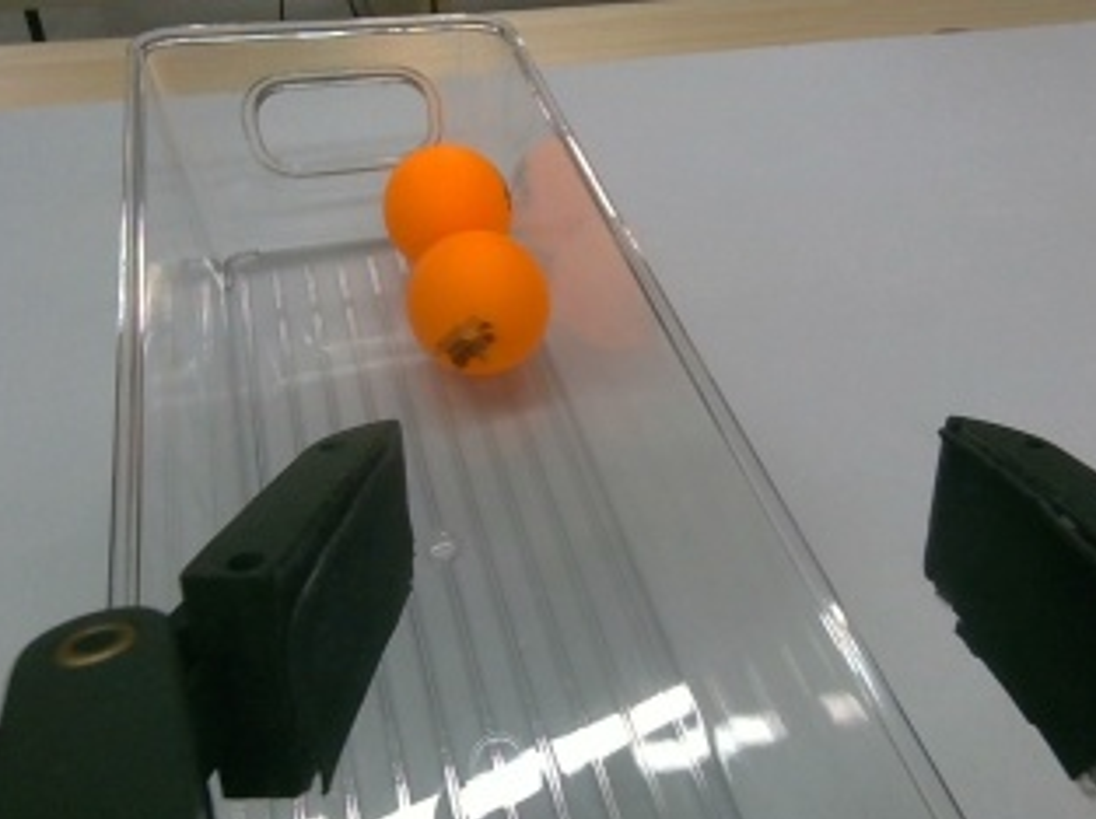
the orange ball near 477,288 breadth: 1.5 inches
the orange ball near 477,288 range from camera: 7.9 inches
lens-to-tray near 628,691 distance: 7.0 inches
